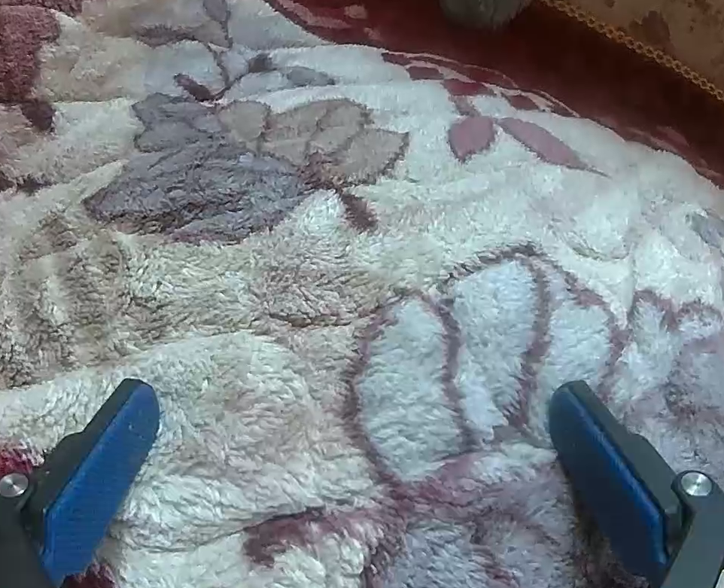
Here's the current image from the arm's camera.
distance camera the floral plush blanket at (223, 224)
14.3 centimetres.

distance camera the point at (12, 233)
13.8 centimetres.

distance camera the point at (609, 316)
12.5 centimetres.

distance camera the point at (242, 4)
24.0 centimetres.

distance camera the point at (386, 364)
11.5 centimetres.

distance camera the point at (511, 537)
8.8 centimetres.

